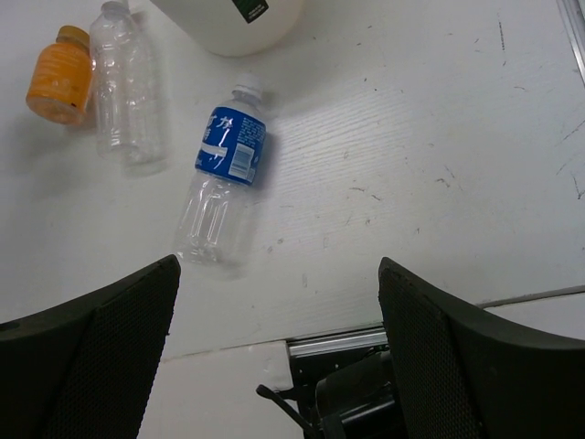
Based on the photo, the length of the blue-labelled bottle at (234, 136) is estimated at 21.8 centimetres.
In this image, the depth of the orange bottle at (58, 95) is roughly 41.5 centimetres.
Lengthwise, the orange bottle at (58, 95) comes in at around 12.4 centimetres.
